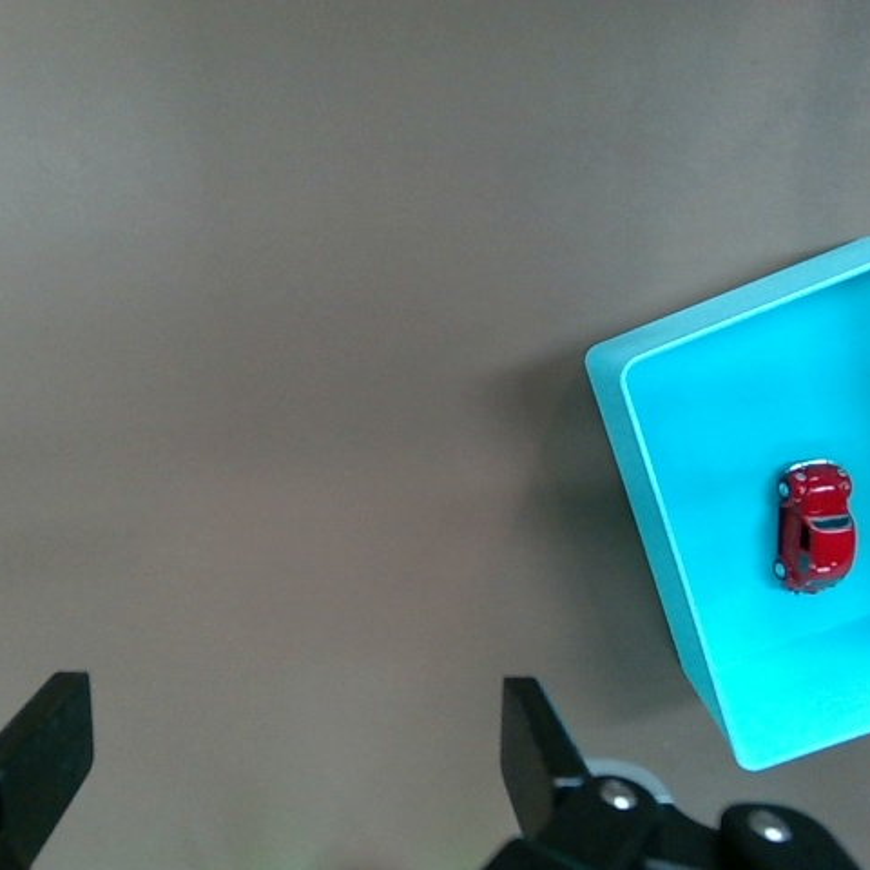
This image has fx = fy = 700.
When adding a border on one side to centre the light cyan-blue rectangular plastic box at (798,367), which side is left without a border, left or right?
left
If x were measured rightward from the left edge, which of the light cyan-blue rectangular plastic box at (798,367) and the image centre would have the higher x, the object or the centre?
the object
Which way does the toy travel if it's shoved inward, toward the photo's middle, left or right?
left
